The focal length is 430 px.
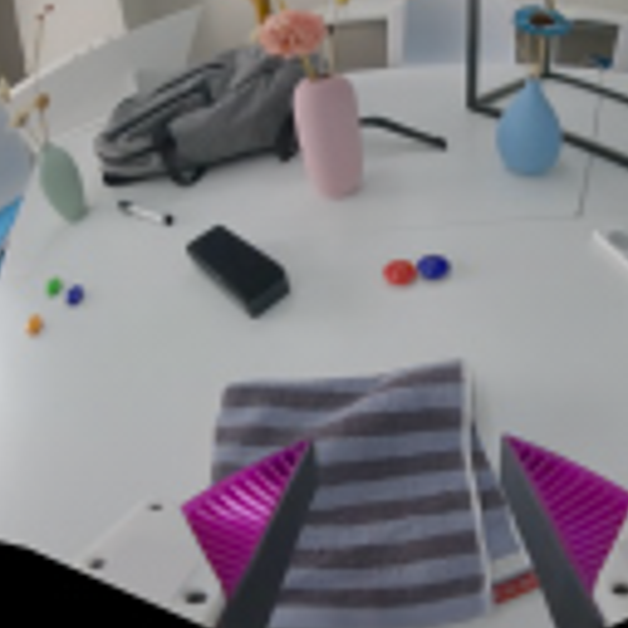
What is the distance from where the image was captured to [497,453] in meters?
0.265

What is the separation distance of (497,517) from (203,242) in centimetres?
38.4

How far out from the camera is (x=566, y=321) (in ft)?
1.090

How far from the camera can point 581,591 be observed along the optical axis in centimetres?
6.3

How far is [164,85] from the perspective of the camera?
2.100ft

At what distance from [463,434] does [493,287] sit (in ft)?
0.541

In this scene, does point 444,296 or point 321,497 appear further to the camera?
point 444,296

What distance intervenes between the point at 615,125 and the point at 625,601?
31.78 inches

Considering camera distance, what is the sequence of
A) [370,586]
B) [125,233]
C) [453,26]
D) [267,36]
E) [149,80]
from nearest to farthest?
[370,586] < [267,36] < [125,233] < [453,26] < [149,80]

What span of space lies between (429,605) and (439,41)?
1593 millimetres

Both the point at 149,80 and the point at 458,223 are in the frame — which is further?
the point at 149,80

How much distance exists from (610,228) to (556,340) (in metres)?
0.198

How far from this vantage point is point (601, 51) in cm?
193.3

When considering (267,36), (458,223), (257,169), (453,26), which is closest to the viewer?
(267,36)

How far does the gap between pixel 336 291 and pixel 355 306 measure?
2.9 cm

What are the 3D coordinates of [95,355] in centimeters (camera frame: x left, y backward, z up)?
(24.1, -42.0, -4.8)

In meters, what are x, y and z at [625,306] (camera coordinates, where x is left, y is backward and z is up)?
(-0.286, -0.324, 0.003)

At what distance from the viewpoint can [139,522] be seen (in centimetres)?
9.8

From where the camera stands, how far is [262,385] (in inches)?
13.58

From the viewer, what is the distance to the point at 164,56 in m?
1.311

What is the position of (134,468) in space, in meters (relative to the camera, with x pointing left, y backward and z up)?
(0.156, -0.321, -0.129)

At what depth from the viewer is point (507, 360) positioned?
1.051 ft

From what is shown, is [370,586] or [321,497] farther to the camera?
[321,497]
